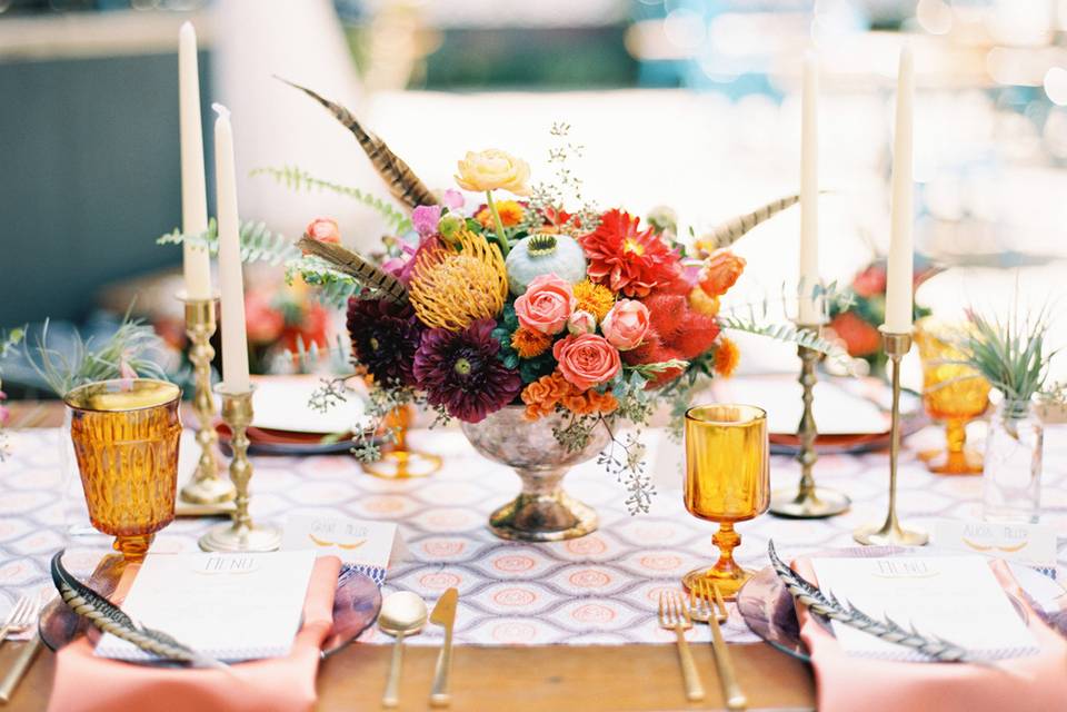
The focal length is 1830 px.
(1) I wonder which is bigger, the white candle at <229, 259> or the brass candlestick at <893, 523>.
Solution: the white candle
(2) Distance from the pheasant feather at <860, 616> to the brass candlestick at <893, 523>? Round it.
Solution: 0.2 meters
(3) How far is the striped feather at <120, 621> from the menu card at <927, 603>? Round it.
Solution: 0.6 meters
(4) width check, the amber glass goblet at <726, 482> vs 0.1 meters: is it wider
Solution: no
